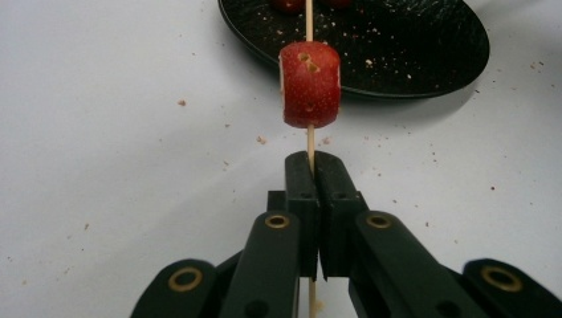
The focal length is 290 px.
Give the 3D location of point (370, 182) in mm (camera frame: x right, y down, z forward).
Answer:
(49, 13, 157)

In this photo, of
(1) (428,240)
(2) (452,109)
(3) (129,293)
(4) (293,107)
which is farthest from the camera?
(2) (452,109)

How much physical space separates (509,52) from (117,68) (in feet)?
1.042

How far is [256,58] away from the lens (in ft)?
0.673

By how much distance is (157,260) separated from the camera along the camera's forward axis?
0.122m

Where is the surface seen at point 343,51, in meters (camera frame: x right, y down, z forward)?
(0.045, -0.078, 0.207)

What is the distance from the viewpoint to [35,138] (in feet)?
0.487

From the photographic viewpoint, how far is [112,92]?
0.172m

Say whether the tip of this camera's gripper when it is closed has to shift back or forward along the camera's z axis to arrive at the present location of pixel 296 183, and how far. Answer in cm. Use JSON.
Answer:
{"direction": "back", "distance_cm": 2.9}

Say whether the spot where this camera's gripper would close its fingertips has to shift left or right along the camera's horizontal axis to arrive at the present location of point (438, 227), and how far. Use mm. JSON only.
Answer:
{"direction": "right", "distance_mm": 71}

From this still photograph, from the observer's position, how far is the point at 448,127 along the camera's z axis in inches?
7.44

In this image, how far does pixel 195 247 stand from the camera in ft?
0.417

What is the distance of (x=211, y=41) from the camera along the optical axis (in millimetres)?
210

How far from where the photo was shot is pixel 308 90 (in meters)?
0.081

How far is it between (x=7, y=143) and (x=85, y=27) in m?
0.104

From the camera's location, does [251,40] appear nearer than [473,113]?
Yes

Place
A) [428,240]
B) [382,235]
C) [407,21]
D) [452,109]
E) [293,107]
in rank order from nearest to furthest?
1. [382,235]
2. [293,107]
3. [428,240]
4. [452,109]
5. [407,21]

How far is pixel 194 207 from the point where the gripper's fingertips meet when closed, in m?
0.059

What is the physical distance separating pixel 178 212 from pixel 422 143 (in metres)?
0.147

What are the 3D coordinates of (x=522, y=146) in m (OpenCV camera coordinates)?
(0.158, -0.008, 0.187)

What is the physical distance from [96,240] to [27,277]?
0.026 metres

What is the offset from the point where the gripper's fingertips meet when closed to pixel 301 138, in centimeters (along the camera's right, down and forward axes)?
(0.2, -2.0, 5.6)

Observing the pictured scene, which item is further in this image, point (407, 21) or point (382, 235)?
point (407, 21)

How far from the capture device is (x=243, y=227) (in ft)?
0.442

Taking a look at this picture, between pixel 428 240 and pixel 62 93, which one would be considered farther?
pixel 62 93

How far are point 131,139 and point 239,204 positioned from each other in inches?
2.76

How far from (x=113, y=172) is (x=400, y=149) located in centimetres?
16.0
